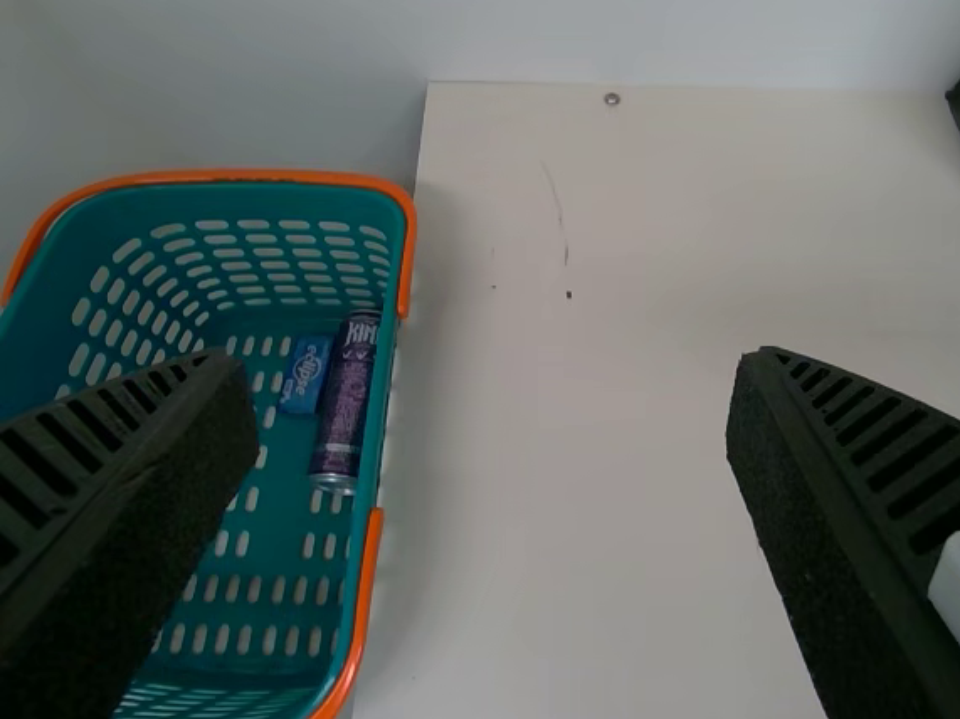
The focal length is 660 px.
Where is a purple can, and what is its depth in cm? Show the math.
Location: (347, 404)
Opposite edges: (330, 487), (356, 315)
Size in pixels = sqrt((356 - 330)**2 + (487 - 315)**2) = 174 px
Real size ~ 15.2 cm
Distance = focal length * real size / size in pixels = 660 * 15.2 / 174 = 57.7 cm
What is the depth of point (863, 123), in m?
0.58
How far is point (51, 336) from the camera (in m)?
0.46
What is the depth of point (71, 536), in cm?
7.2
